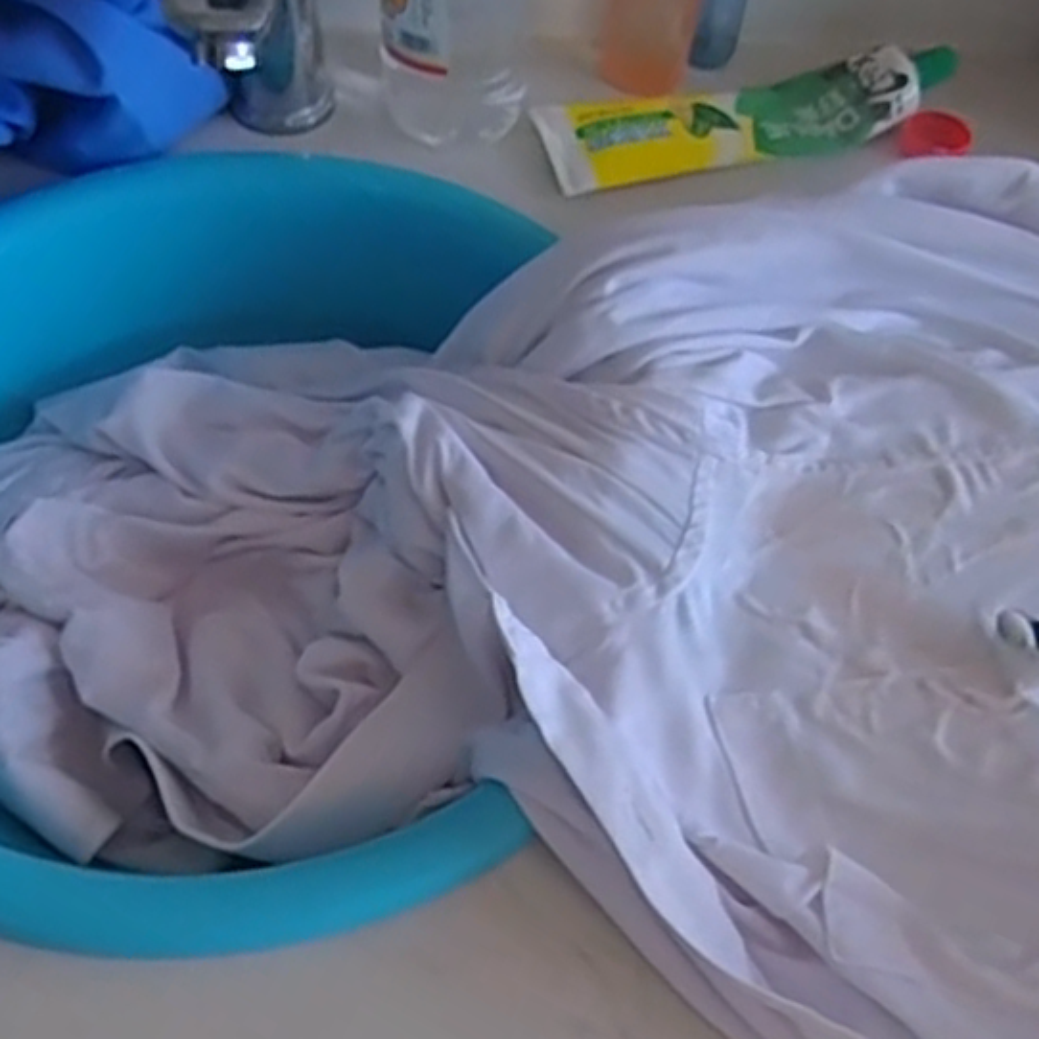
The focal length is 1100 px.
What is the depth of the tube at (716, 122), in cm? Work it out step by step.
Opposite edges: (543, 149), (951, 76)
True size ≈ 19.6 cm
Size in pixels = √((951 − 543)² + (149 − 76)²) = 414 px
Depth = focal length × true size ÷ size in pixels = 1100 × 19.6 ÷ 414 = 52.1 cm
